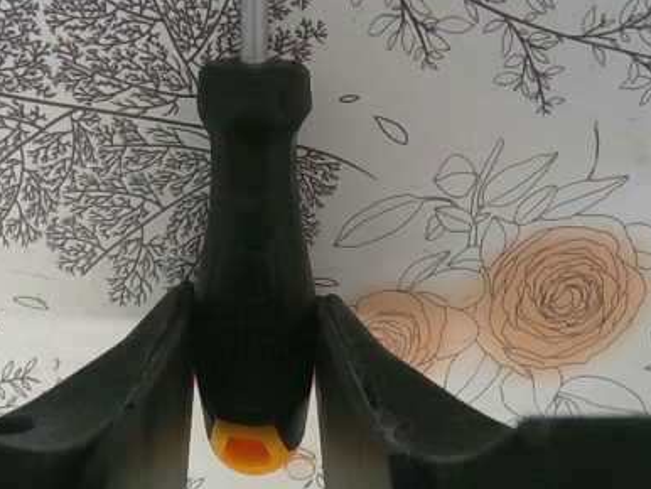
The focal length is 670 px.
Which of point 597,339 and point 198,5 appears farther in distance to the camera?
point 597,339

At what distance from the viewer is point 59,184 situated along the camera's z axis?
0.134 m

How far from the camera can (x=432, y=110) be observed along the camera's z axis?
13.7cm

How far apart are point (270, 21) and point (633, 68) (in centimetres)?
7.4

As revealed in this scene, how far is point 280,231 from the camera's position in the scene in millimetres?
125

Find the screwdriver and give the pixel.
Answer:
[253, 277]

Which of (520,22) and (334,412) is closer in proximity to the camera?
(334,412)

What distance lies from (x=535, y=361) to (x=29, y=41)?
13.5 centimetres

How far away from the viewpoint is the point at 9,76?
0.405 feet

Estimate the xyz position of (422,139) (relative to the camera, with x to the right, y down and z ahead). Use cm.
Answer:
(2.0, -2.2, 13.9)

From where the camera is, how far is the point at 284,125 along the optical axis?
0.388ft

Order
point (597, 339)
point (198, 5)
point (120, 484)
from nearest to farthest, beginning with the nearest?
point (120, 484)
point (198, 5)
point (597, 339)

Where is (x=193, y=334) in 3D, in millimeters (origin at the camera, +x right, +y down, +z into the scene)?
(-26, 17, 127)

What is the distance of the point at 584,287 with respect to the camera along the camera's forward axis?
0.159 meters

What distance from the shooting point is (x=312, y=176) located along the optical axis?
0.140 m

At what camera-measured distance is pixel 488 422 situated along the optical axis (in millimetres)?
78

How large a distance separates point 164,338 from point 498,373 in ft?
0.299

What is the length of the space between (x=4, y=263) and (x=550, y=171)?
0.395ft
